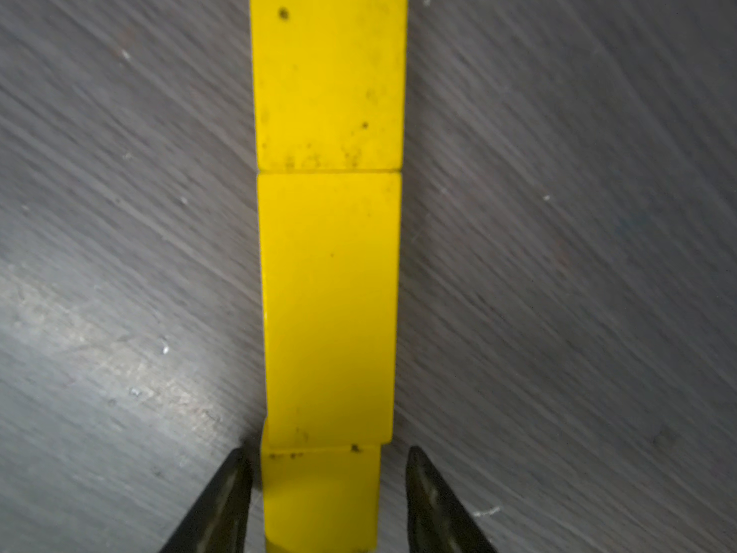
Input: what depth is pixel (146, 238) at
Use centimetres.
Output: Roughly 7.8 centimetres from the viewpoint.
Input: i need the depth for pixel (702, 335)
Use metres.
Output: Around 0.109 metres.
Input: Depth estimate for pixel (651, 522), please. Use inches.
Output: I'd say 4.7 inches.
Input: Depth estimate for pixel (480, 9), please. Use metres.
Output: It's roughly 0.081 metres from the lens.
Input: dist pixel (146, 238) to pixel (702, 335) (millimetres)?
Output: That's roughly 157 millimetres.
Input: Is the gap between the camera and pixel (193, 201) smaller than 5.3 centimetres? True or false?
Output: False
